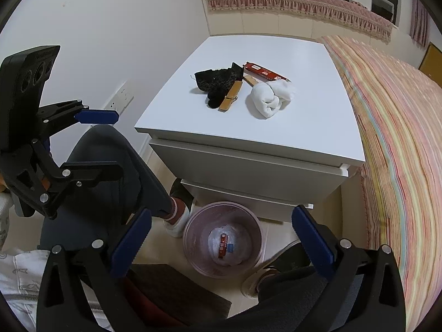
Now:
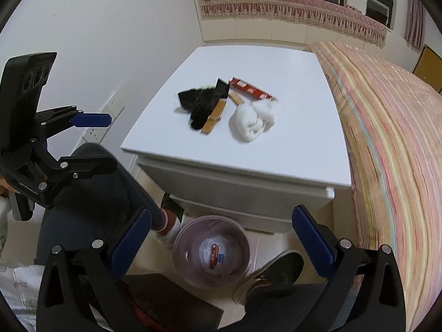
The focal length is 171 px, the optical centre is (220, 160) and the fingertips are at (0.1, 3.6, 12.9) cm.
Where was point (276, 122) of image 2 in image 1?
[292, 100]
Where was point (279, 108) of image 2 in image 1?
[294, 88]
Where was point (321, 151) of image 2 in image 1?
[335, 128]
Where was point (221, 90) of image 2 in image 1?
[237, 72]
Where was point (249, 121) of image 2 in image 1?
[266, 98]
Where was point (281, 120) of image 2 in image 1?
[296, 99]
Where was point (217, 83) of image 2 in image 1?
[232, 66]
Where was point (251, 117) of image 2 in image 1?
[268, 94]
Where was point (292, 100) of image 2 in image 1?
[304, 83]
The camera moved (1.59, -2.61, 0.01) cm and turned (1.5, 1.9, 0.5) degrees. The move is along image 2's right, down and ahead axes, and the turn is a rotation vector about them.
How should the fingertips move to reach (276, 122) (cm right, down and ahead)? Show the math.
In image 1: (292, 100)
Lens distortion: too large to triangulate
Depth by eye ~ 23.2 cm
Right of the camera ~ 8.1 cm
Down from the camera ~ -5.6 cm
From the fingertips = (right, down, depth) - fingertips = (8.1, -5.6, 23.2) - (0.1, 3.6, 12.9) = (8.0, -9.2, 10.3) cm
Is that point where the fingertips would close? no
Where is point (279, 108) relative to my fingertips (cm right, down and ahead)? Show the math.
In image 1: (294, 88)
Lens distortion: too large to triangulate
Depth by eye ~ 24.5 cm
Right of the camera ~ 9.3 cm
Down from the camera ~ -8.1 cm
From the fingertips = (right, down, depth) - fingertips = (9.3, -8.1, 24.5) - (0.1, 3.6, 12.9) = (9.2, -11.7, 11.6) cm
Is that point where the fingertips would close? no
